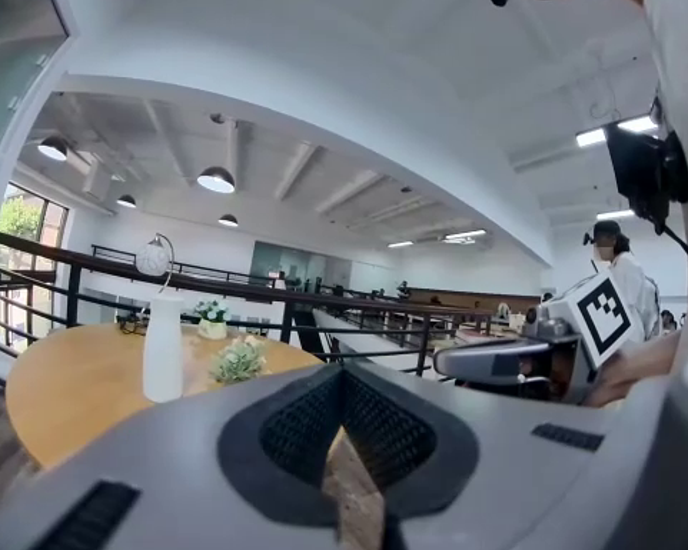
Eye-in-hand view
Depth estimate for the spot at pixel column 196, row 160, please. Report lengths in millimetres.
4026 millimetres
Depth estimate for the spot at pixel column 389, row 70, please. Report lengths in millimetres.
1623 millimetres
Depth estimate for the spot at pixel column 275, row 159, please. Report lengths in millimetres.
4180 millimetres
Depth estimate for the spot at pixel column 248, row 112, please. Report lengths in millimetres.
1130 millimetres
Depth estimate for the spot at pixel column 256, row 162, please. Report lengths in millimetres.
4295 millimetres
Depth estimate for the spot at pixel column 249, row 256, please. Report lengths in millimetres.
5820 millimetres
